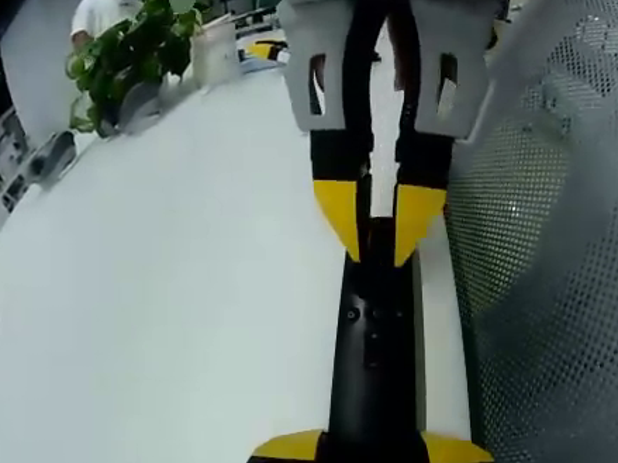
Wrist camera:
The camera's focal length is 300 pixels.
Q1. Give an estimate of the distance between pixel x=145, y=273 and pixel x=459, y=47. In cm, please. Roughly is fine. Number only.
A1. 24

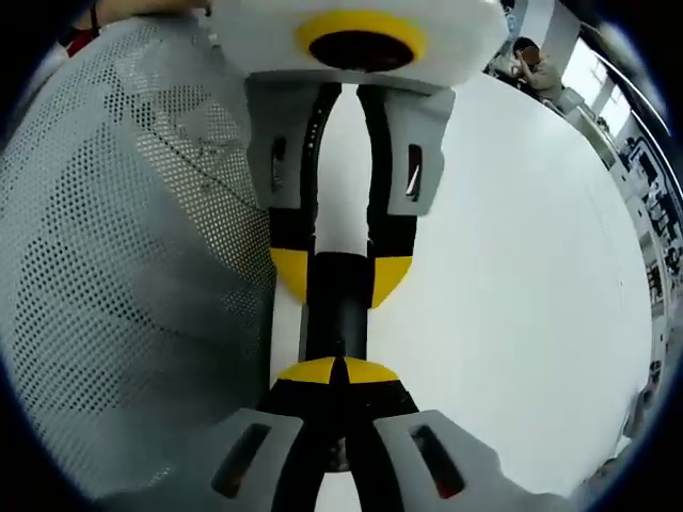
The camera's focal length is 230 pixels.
Q2. Give an estimate of the distance between pixel x=449, y=133 and pixel x=498, y=333. In cm, please. Roughly is fine. Number only.
A2. 25

